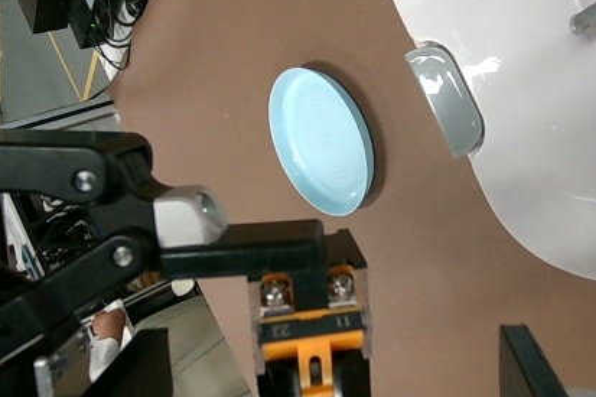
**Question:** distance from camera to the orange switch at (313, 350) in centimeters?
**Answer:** 20.8cm.

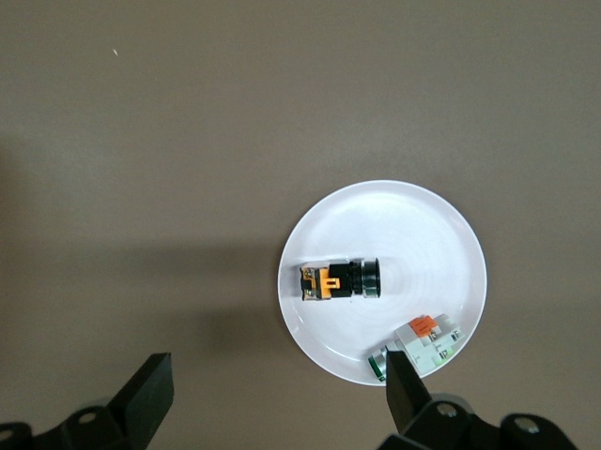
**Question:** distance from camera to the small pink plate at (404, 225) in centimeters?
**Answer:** 33.2cm.

